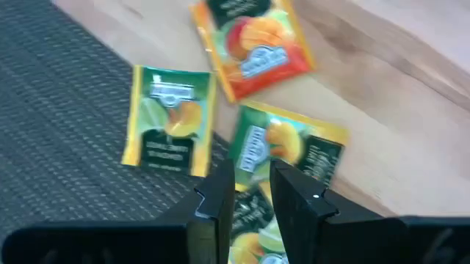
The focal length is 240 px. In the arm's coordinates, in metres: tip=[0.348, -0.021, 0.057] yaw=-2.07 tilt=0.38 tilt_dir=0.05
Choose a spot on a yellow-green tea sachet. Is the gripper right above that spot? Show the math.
Yellow-green tea sachet: at (287, 149)
Where the gripper would land: (265, 153)
Error right in the image ≈ 0.014 m
Error up in the image ≈ 0.003 m
Image right, in the arm's axes = (cos(yaw), sin(yaw)) = (cos(-2.07), sin(-2.07)) = (-0.479, -0.878)
Image up, in the arm's axes = (-sin(yaw), cos(yaw)) = (0.878, -0.479)
Move = error right · image right + error up · image up = 0.014 · (-0.479, -0.878) + 0.003 · (0.878, -0.479) = (-0.004, -0.014) m
Target = tip + move = (0.348, -0.021) + (-0.004, -0.014) = (0.344, -0.035) m
Length of the move = √((-0.004)² + (-0.014)²) = 0.015 m
Lined up (within 0.02 m)? 0.015 < 0.02, so yes
